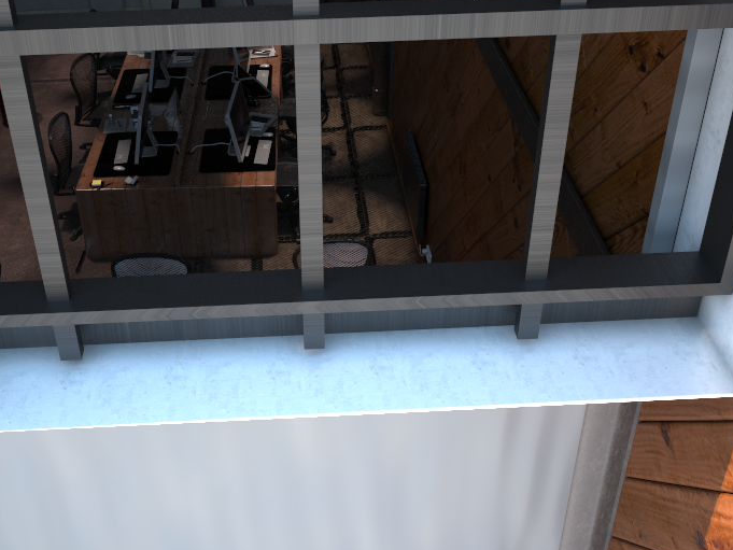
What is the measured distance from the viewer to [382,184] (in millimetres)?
9713

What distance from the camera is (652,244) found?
3.10 metres

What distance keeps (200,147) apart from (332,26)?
22.3ft

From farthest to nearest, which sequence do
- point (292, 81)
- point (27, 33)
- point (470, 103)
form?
point (292, 81), point (470, 103), point (27, 33)

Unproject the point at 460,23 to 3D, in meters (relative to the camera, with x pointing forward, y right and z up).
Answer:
(2.20, 0.22, 0.58)

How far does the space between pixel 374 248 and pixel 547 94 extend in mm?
6433

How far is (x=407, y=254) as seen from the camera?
8.72 metres

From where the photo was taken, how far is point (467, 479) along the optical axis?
3.67 meters

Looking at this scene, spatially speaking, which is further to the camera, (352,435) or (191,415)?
(352,435)

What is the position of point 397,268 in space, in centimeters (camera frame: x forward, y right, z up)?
(273, 9, 2)

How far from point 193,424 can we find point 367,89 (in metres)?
8.63

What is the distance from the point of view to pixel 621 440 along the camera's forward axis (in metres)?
3.62

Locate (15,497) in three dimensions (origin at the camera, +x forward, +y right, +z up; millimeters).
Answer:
(3517, -1305, -829)

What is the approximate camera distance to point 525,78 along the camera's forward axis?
485cm

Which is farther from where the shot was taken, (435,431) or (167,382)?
(435,431)

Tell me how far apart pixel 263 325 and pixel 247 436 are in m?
0.75

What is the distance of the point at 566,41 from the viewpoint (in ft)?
7.48

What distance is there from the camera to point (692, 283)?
8.83 feet

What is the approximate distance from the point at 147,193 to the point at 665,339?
20.0 feet

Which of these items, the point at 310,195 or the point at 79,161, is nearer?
the point at 310,195

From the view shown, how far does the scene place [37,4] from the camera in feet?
43.6

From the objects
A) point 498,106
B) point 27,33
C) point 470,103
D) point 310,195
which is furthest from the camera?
point 470,103

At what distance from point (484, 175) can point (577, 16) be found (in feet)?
12.3
